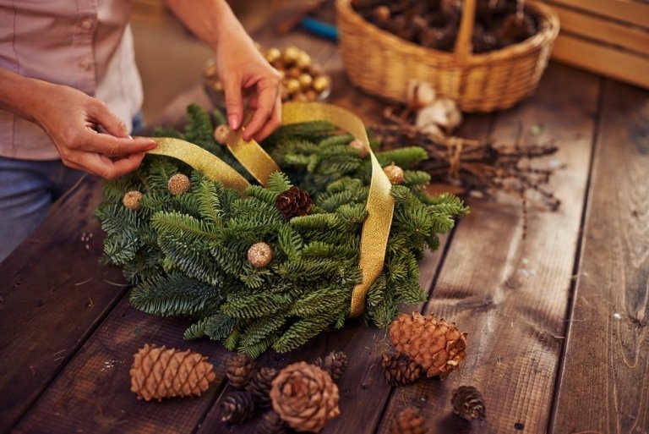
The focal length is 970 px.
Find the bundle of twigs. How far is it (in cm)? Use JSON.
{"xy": [473, 162], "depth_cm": 120.4}
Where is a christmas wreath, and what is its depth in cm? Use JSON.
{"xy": [270, 235], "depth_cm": 94.5}
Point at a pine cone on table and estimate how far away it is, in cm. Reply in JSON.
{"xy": [169, 373], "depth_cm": 88.9}
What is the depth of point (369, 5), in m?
1.410
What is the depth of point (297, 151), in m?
1.086
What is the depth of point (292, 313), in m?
0.925
